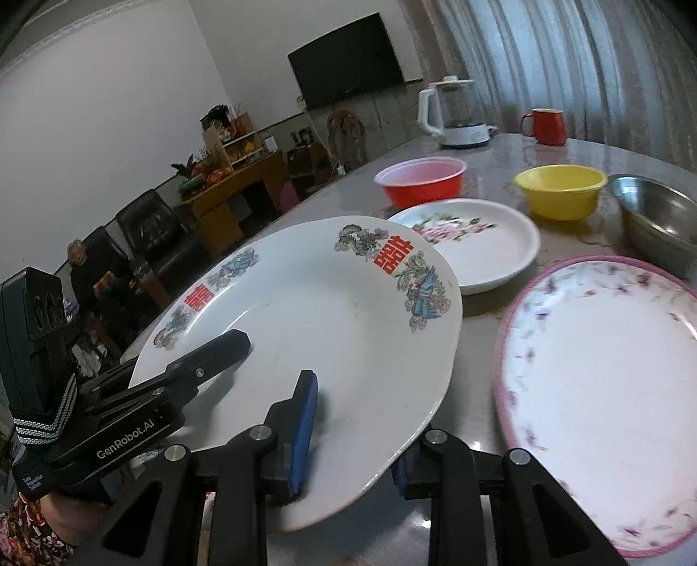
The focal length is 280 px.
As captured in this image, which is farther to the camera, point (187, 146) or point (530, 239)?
point (187, 146)

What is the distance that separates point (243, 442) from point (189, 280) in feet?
8.73

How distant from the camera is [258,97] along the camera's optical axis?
246.6 centimetres

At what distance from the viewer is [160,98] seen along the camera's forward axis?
2.10 m

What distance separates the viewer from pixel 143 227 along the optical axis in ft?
7.20

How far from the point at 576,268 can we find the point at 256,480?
19.7 cm

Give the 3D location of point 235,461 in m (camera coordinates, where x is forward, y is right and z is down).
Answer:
(0.058, -0.030, 0.046)

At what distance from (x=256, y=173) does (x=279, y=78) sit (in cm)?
103.4

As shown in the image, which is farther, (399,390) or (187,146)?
(187,146)

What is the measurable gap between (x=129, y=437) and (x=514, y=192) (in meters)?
0.44

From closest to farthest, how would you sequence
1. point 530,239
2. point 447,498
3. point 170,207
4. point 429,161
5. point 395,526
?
point 447,498
point 395,526
point 530,239
point 429,161
point 170,207

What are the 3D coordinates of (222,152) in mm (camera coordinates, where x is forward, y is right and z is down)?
(2588, -1334, -1420)

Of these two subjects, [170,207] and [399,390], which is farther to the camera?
[170,207]

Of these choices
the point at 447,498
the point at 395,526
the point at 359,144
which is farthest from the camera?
the point at 359,144

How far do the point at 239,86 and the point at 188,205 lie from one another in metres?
1.56

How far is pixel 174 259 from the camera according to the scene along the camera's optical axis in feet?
7.13

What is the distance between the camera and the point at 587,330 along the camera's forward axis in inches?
4.65

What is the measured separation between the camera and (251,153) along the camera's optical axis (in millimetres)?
2814

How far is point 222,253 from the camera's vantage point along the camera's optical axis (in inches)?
101.90

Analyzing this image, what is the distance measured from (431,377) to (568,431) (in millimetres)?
85

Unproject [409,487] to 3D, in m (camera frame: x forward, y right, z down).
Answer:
(0.058, 0.016, 0.053)

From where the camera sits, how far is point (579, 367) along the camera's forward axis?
0.11 metres

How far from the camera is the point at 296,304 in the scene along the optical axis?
0.17m
